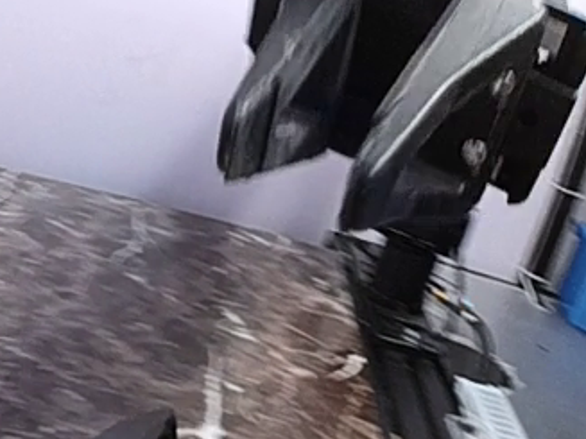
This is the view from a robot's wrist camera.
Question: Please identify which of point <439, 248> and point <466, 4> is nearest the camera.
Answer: point <466, 4>

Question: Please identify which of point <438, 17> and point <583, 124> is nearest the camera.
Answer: point <438, 17>

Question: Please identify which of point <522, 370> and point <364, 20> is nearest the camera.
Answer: point <364, 20>

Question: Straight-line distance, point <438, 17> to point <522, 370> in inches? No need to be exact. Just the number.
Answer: 19

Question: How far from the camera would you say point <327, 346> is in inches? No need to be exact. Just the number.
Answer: 19

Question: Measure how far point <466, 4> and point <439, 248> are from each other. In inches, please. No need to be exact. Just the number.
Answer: 17

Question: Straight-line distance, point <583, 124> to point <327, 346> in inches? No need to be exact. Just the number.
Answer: 20

